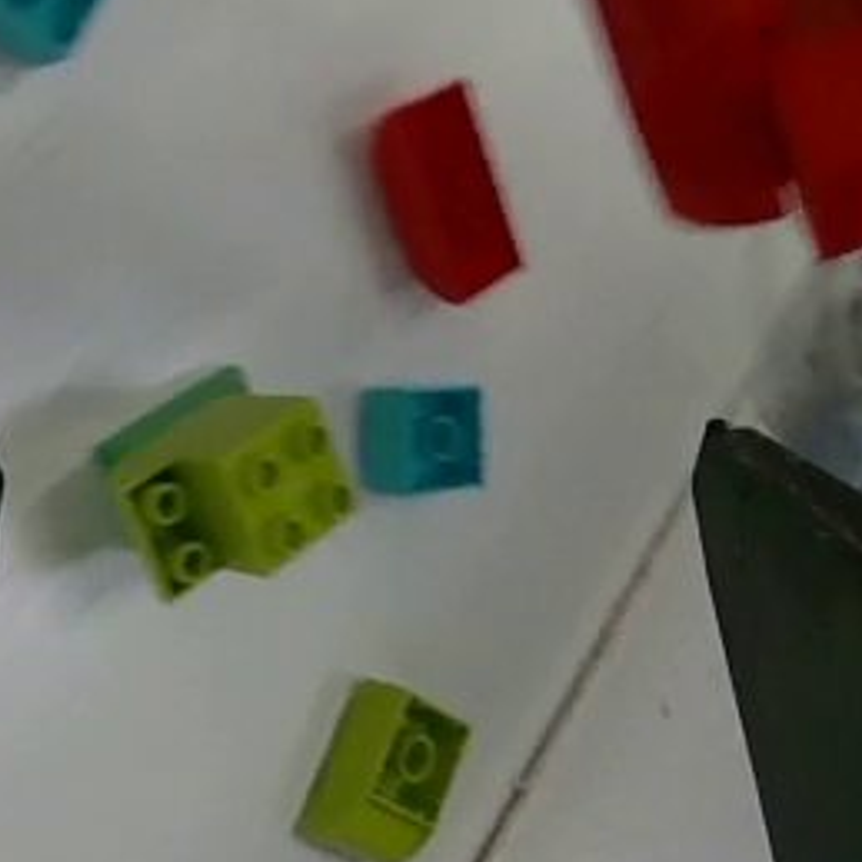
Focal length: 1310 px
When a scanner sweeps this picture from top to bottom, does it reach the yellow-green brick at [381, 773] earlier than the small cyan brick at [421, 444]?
no
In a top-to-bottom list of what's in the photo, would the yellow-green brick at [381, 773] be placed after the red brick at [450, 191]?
yes
